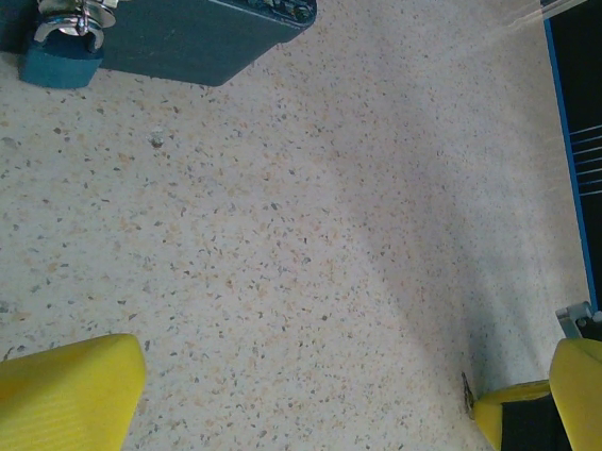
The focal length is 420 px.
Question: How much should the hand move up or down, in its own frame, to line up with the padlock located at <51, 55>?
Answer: The up/down move of the end effector in its own frame that lines it up with the padlock located at <51, 55> is 5.3 centimetres up.

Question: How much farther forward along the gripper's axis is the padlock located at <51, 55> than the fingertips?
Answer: In the gripper's forward direction, the gap from the tips to the padlock located at <51, 55> measures 9.0 centimetres.

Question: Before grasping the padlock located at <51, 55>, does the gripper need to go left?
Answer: yep

